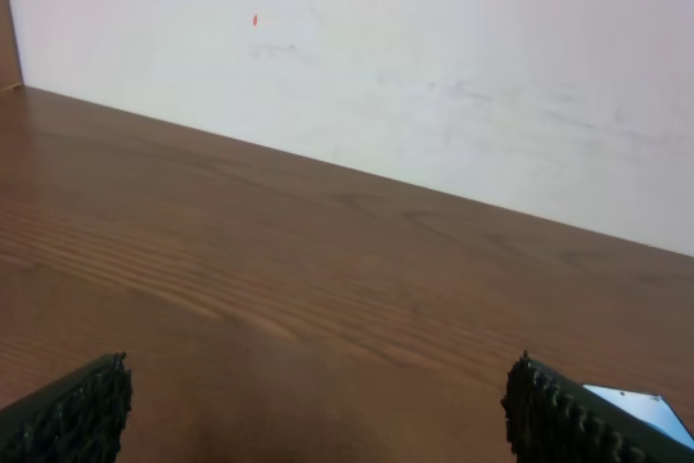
From the wrist camera view, is the phone at [645, 405] on the gripper's left side? Reply YES or NO. -> NO
In the approach direction, what's the distance between the fingertips and the phone at [645, 405]? Use a full sentence. -> The gripper's remaining advance to be level with the phone at [645, 405] is 6.2 inches.
In image space from the wrist cam, does the gripper go up or down toward the phone at [645, 405]? Use a full sentence. -> The gripper, to aim squarely at the phone at [645, 405], must move in the image down.
